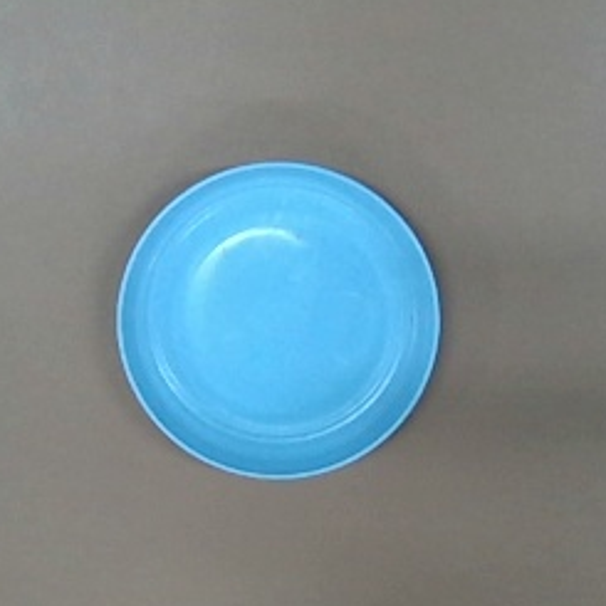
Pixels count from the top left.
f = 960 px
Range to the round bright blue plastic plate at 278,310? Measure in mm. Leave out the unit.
614
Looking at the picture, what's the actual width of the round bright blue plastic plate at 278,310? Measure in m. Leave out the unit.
0.199
